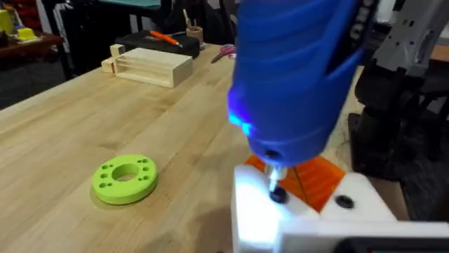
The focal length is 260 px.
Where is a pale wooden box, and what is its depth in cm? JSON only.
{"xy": [163, 69], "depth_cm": 65.8}
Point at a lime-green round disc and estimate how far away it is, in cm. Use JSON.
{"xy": [119, 192], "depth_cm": 33.9}
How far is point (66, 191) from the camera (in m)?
0.363
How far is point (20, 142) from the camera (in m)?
0.452
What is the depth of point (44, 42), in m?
1.329
